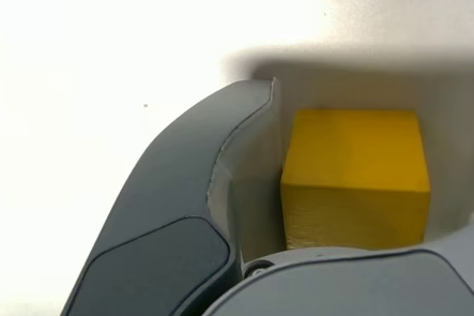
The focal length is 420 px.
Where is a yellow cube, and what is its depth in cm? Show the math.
Location: (355, 174)
Opposite edges: (281, 179), (429, 179)
Size in the image = 429 - 281 = 148 px
True size ≈ 4.0 cm
Distance from the camera = focal length * true size / size in the image = 420 * 4.0 / 148 = 11.4 cm
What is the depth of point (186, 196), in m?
0.080
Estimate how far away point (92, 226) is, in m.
0.208
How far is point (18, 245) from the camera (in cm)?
23.1
